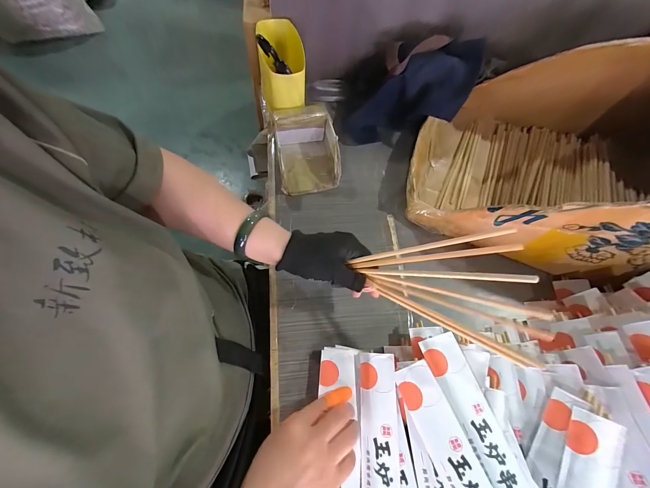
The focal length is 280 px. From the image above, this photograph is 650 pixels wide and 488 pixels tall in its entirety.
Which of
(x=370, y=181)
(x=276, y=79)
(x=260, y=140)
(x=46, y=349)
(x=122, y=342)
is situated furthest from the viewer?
(x=260, y=140)

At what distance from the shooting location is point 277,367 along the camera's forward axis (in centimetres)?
37.1

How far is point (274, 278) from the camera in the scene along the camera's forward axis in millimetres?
418

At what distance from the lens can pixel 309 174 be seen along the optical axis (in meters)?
0.50

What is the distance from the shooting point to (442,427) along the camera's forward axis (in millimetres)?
304

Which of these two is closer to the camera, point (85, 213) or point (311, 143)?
point (85, 213)

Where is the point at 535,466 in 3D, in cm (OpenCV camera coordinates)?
(23.3, 24.6, 30.6)

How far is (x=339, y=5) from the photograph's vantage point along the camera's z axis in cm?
54.0

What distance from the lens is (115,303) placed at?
8.02 inches

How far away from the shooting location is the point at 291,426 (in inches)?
11.27

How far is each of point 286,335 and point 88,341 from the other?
235 mm

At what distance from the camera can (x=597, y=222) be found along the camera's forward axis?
0.35 meters

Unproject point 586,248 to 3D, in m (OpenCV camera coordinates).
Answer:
(0.375, 0.006, 0.397)

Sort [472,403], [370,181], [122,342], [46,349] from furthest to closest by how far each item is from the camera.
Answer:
1. [370,181]
2. [472,403]
3. [122,342]
4. [46,349]

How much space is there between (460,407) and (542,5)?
0.69 metres

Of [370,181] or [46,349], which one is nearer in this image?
[46,349]

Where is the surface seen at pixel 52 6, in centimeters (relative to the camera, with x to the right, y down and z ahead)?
(-123.7, -107.8, 125.8)

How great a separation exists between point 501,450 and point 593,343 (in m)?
0.18

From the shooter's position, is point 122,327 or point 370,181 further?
point 370,181

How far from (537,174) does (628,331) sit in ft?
0.98

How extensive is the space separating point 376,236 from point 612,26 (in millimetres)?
632

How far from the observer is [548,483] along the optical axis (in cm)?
29.6

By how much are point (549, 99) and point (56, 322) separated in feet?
2.44
